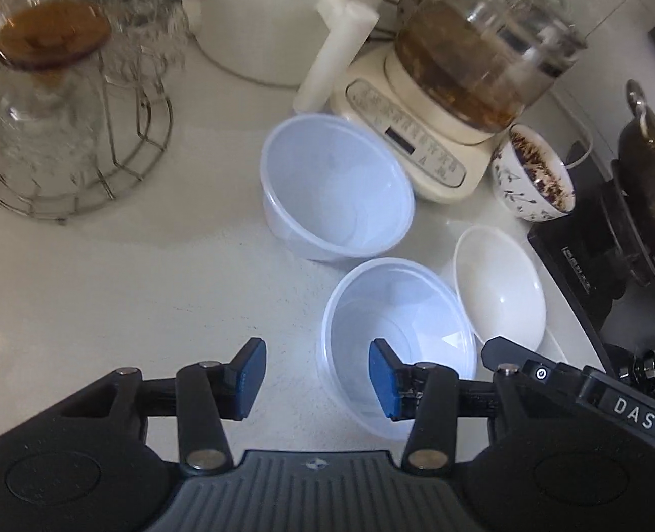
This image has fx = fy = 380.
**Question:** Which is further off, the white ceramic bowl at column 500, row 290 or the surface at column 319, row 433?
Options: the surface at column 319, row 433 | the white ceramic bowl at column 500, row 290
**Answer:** the white ceramic bowl at column 500, row 290

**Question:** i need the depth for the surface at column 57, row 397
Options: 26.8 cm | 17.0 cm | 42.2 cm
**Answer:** 17.0 cm

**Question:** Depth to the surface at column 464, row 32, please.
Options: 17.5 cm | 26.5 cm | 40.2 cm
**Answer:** 26.5 cm

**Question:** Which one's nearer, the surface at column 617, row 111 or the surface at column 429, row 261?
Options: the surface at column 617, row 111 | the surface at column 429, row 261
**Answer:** the surface at column 429, row 261

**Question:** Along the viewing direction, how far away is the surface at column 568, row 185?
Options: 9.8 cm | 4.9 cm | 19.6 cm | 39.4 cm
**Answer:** 39.4 cm

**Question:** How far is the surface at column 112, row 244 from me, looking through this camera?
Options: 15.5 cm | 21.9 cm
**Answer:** 21.9 cm

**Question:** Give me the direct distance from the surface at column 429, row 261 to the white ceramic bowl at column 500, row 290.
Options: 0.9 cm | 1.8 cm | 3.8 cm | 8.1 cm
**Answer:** 8.1 cm

